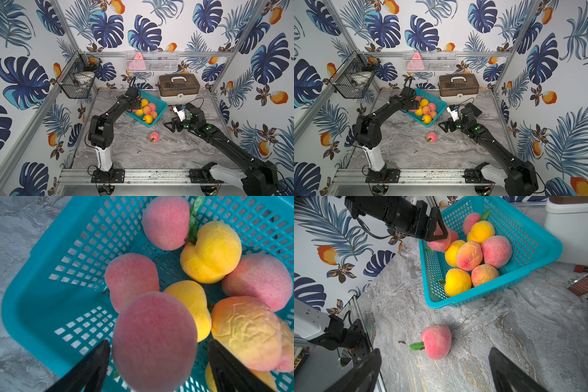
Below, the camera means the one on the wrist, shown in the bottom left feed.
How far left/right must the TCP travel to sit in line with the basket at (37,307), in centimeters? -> About 12.5 centimeters to the left.
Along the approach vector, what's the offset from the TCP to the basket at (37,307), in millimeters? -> Roughly 35 millimeters ahead of the tips.
